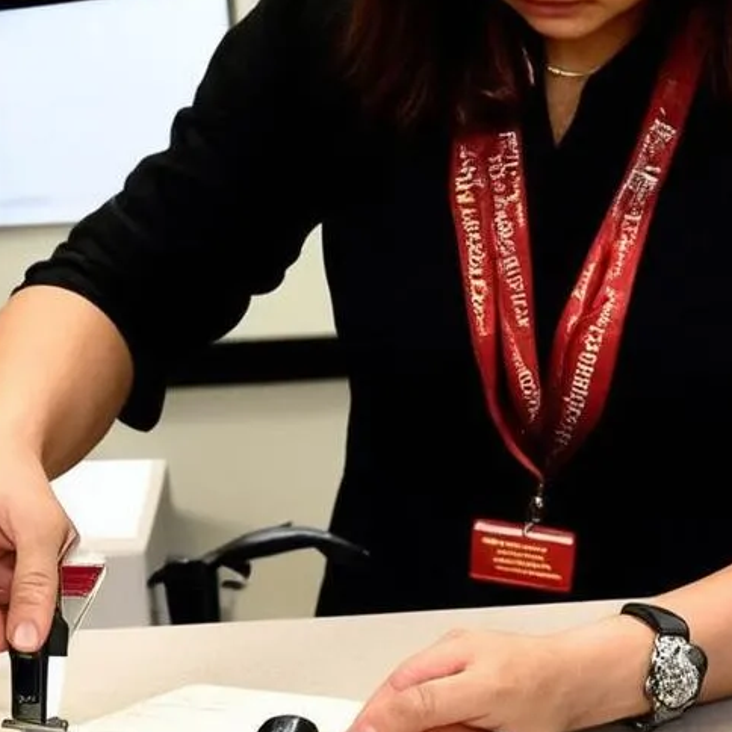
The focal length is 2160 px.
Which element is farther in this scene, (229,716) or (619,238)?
(619,238)

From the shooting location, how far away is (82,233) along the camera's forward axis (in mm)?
1724

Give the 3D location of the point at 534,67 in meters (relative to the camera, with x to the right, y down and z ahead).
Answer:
(0.13, -0.23, 1.67)

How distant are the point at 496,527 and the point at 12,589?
17.5 inches

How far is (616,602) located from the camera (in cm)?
161

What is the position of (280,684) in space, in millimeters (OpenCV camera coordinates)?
(-57, 211, 1434)

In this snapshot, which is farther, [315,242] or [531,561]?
[315,242]

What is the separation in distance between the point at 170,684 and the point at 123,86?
1.99 metres

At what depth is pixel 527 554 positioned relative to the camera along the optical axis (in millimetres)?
1637

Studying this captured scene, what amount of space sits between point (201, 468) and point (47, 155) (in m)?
0.56

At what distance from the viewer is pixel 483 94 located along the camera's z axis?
1647 mm

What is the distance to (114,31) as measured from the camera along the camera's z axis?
3305mm

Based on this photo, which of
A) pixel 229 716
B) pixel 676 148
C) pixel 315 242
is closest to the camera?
pixel 229 716

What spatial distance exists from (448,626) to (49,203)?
1937mm

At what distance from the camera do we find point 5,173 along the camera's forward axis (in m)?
3.34

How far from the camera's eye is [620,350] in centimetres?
159

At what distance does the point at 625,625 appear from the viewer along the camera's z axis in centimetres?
132

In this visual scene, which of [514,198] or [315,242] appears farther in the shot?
[315,242]

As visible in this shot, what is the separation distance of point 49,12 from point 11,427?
6.23ft

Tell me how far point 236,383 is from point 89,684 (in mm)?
1977

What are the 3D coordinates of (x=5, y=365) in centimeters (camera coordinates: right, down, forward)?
(-27, 0, 159)

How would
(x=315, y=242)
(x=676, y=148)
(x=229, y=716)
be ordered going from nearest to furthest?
(x=229, y=716), (x=676, y=148), (x=315, y=242)

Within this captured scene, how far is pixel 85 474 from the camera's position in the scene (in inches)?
121
